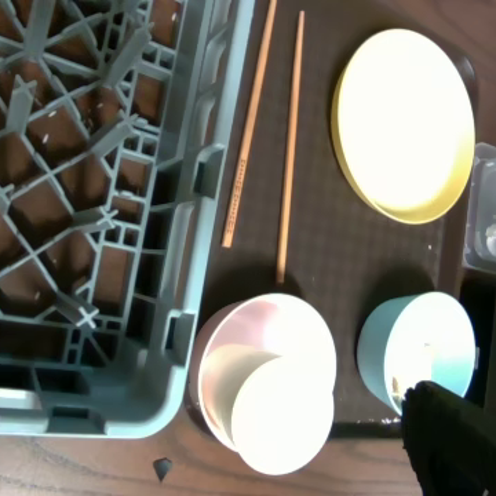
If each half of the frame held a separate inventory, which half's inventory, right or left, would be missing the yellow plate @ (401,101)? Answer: left
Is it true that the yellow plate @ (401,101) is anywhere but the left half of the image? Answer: yes
